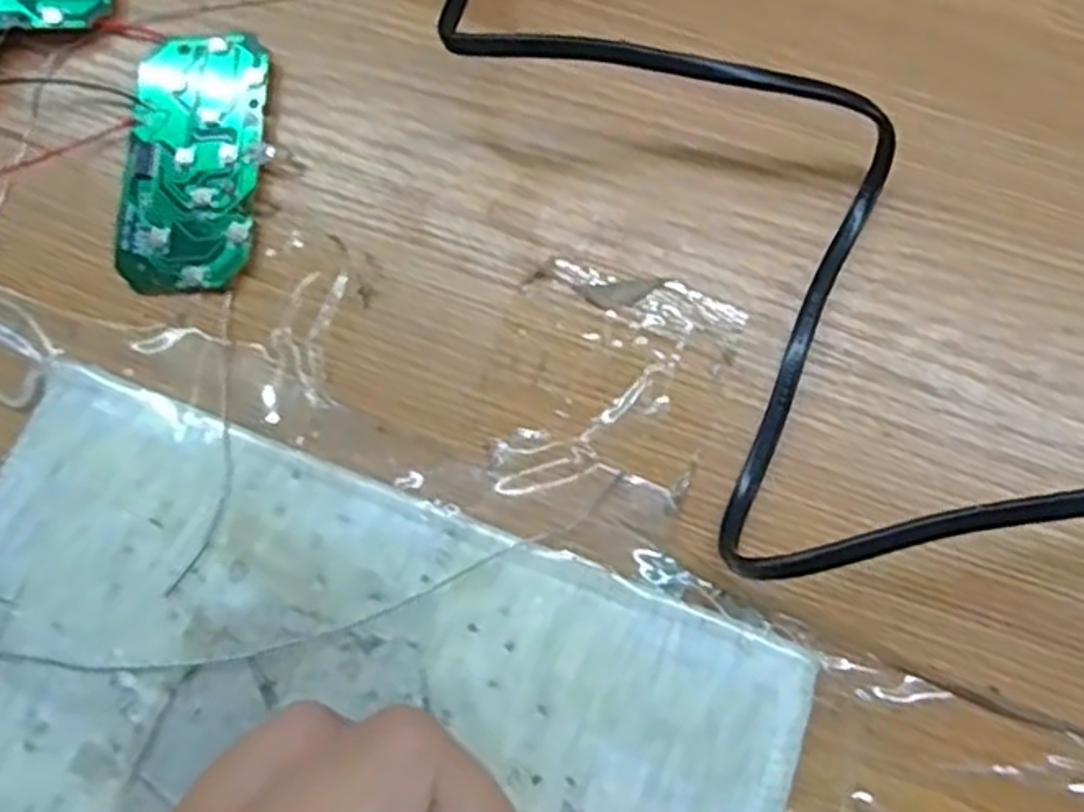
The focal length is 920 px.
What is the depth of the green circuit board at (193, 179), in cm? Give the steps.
Endpoints: (215, 35), (178, 295)
True span ≈ 7.1 cm
Span in the image = √((215 − 178)² + (295 − 35)²) = 263 px
Distance from the camera = focal length × true span ÷ span in the image = 920 × 7.1 ÷ 263 = 24.8 cm
